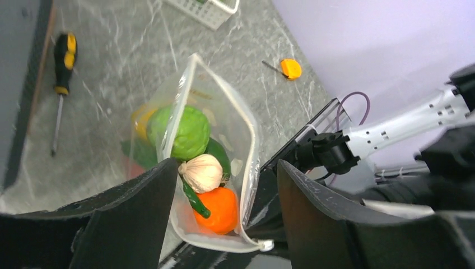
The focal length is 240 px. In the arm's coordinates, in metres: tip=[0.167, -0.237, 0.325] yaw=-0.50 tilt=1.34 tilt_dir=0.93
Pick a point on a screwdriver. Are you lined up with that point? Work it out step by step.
Screwdriver: pixel (60, 84)
Where the gripper would land if lowered straight down: (134, 209)
Error right in the picture ≈ -0.143 m
Error up in the picture ≈ 0.170 m
Picture right, in the arm's axes = (cos(yaw), sin(yaw)) = (cos(-0.50), sin(-0.50)) = (0.878, -0.479)
Picture up, in the arm's axes = (-sin(yaw), cos(yaw)) = (0.479, 0.878)
Move = error right * picture right + error up * picture up = -0.143 * (0.878, -0.479) + 0.170 * (0.479, 0.878) = (-0.044, 0.218) m
Goal = tip + move = (0.167, -0.237) + (-0.044, 0.218) = (0.123, -0.019) m
Distance to move = sqrt((-0.044)^2 + 0.218^2) = 0.222 m
Lined up (within 0.02 m)? 0.222 >= 0.02, so no
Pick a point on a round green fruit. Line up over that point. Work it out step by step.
Round green fruit: pixel (187, 131)
Where the gripper would land if lowered straight down: (134, 209)
Error right in the picture ≈ 0.009 m
Error up in the picture ≈ 0.067 m
Picture right, in the arm's axes = (cos(yaw), sin(yaw)) = (cos(-0.50), sin(-0.50)) = (0.878, -0.479)
Picture up, in the arm's axes = (-sin(yaw), cos(yaw)) = (0.479, 0.878)
Move = error right * picture right + error up * picture up = 0.009 * (0.878, -0.479) + 0.067 * (0.479, 0.878) = (0.040, 0.055) m
Goal = tip + move = (0.167, -0.237) + (0.040, 0.055) = (0.207, -0.182) m
Distance to move = sqrt(0.040^2 + 0.055^2) = 0.068 m
Lined up before the move (within 0.02 m)? 0.068 >= 0.02, so no
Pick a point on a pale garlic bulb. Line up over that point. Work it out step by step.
Pale garlic bulb: pixel (202, 173)
Where the gripper would land if lowered straight down: (134, 209)
Error right in the picture ≈ 0.037 m
Error up in the picture ≈ 0.027 m
Picture right, in the arm's axes = (cos(yaw), sin(yaw)) = (cos(-0.50), sin(-0.50)) = (0.878, -0.479)
Picture up, in the arm's axes = (-sin(yaw), cos(yaw)) = (0.479, 0.878)
Move = error right * picture right + error up * picture up = 0.037 * (0.878, -0.479) + 0.027 * (0.479, 0.878) = (0.045, 0.006) m
Goal = tip + move = (0.167, -0.237) + (0.045, 0.006) = (0.212, -0.231) m
Distance to move = sqrt(0.045^2 + 0.006^2) = 0.045 m
Lined up before the move (within 0.02 m)? 0.045 >= 0.02, so no
